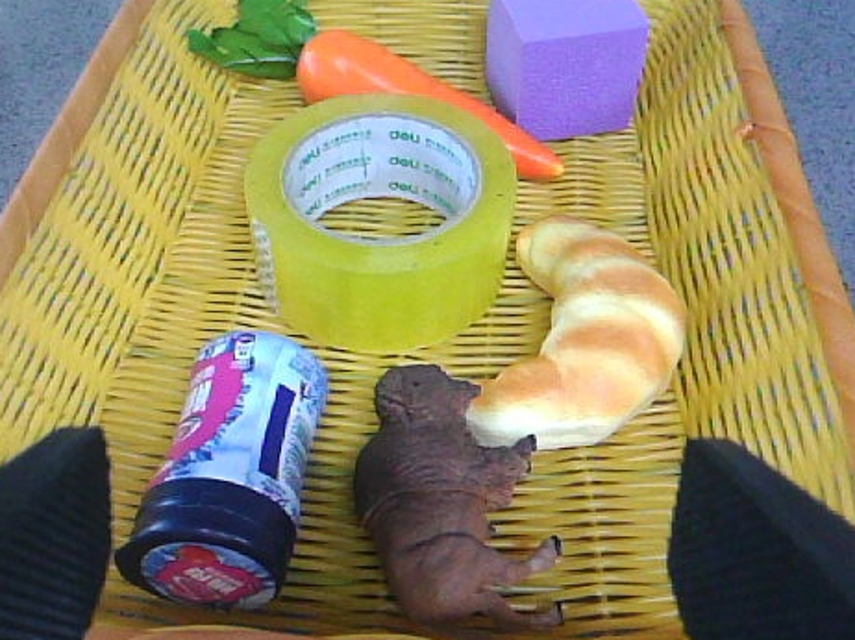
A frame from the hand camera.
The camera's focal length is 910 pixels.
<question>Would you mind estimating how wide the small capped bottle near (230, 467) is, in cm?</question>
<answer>approximately 4.2 cm</answer>
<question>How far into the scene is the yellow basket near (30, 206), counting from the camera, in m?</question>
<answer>approximately 0.323 m</answer>
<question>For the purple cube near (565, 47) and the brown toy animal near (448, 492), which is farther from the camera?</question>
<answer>the purple cube</answer>
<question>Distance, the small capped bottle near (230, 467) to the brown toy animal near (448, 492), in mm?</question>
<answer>approximately 70 mm</answer>
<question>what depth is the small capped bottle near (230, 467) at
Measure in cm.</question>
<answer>approximately 26.8 cm</answer>
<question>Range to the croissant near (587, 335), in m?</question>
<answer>approximately 0.321 m</answer>
